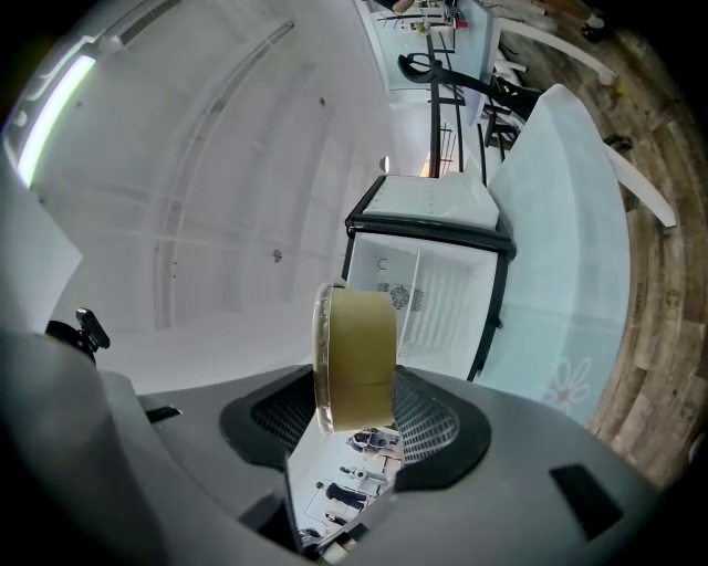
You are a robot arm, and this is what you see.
The surface at (476, 233) vs the container at (357, 357): is the first one nearer the camera? Write 1 for yes and 0 for no. 0
